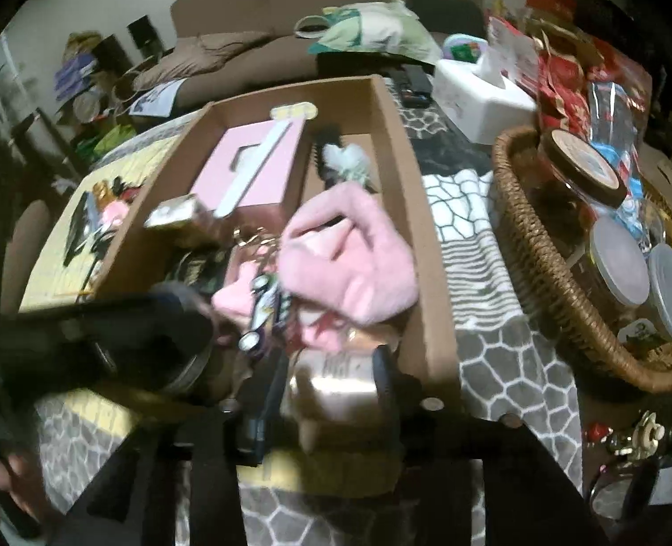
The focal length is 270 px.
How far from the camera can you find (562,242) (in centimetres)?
20.4

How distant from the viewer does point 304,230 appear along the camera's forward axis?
0.674 ft

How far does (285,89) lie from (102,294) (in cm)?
30.5

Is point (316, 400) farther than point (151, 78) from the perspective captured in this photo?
No

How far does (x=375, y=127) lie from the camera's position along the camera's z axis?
10.95 inches

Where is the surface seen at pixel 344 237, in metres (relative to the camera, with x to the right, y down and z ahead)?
(0.005, -0.022, 0.167)

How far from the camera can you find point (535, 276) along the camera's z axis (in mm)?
164

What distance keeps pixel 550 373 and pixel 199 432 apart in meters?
0.244

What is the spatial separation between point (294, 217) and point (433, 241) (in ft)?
0.379

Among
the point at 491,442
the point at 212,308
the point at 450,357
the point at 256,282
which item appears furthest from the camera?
the point at 212,308

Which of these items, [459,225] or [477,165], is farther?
[477,165]

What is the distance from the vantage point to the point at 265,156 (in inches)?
10.57

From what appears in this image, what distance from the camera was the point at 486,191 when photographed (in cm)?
27.2

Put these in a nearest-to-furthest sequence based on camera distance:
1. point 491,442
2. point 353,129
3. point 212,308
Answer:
point 491,442
point 212,308
point 353,129

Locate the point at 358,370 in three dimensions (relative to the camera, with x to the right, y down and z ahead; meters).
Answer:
(0.013, 0.054, 0.145)

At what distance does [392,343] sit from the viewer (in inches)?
5.96

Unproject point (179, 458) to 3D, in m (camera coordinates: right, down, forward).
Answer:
(-0.049, 0.058, 0.061)

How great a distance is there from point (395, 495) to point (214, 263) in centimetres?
23.2

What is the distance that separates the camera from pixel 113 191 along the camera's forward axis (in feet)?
1.137

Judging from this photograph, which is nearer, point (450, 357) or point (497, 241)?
point (450, 357)

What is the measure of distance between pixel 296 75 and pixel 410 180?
951mm

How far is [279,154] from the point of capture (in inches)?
10.62

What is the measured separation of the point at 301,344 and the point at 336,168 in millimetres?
172
